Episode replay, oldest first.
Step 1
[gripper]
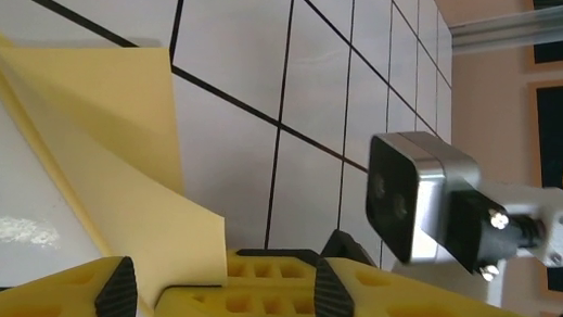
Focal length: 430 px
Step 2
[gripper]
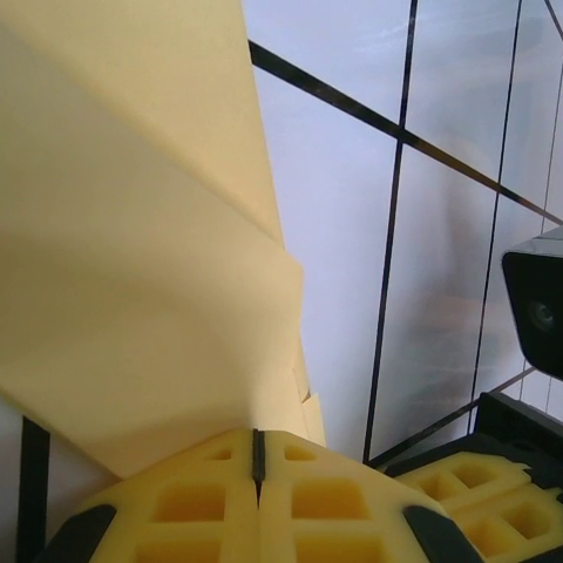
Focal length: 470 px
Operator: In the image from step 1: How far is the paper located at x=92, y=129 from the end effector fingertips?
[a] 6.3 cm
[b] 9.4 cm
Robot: b
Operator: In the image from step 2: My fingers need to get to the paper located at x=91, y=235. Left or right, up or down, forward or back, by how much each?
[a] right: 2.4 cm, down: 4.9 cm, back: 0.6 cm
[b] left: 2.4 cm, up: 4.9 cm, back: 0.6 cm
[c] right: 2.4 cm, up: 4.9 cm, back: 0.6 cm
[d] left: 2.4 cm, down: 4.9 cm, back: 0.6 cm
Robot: b
